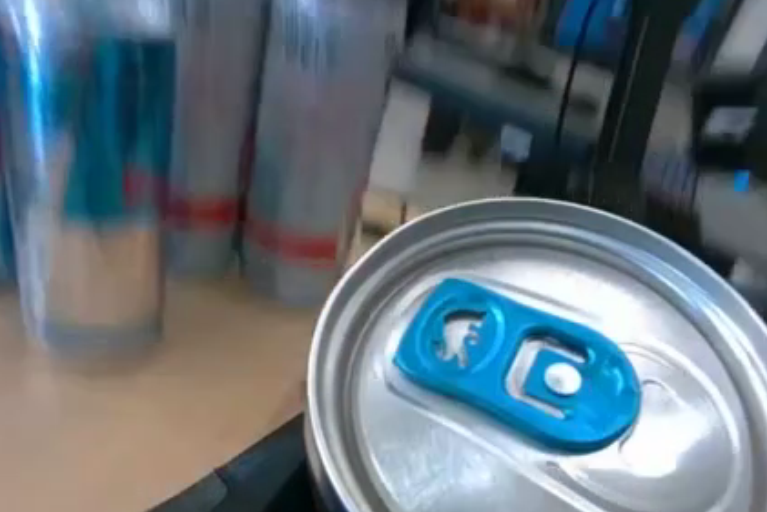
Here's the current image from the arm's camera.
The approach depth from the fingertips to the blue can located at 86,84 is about 9.8 cm.
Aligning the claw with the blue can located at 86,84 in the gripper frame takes 11.8 cm to the left and 6.2 cm up.
